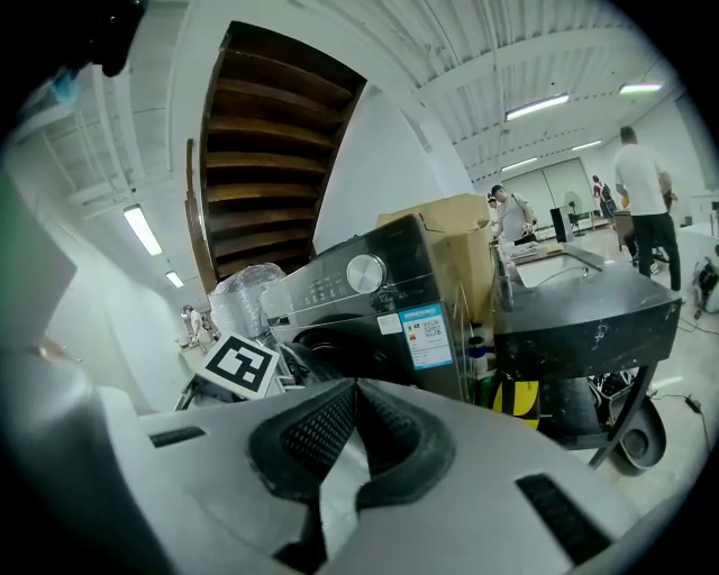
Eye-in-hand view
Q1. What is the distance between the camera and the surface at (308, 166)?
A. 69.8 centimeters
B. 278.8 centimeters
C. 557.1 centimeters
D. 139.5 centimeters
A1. D. 139.5 centimeters

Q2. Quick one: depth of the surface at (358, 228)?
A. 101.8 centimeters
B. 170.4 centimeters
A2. B. 170.4 centimeters

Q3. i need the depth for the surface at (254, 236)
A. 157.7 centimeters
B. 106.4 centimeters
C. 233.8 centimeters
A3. A. 157.7 centimeters

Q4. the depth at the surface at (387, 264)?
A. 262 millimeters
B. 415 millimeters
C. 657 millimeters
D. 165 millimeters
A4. A. 262 millimeters

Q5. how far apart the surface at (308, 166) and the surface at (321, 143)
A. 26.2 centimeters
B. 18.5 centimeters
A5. A. 26.2 centimeters

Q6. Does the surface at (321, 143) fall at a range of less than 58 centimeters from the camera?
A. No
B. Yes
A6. A. No

